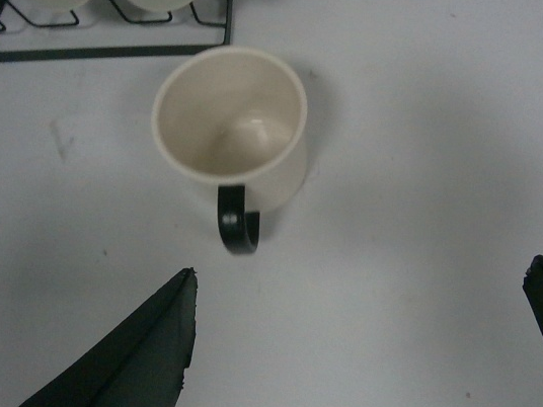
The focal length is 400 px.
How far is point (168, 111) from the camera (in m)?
0.256
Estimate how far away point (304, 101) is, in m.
0.247
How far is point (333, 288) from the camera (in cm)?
29.0
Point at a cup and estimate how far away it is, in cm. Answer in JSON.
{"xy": [229, 111], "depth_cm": 32.6}
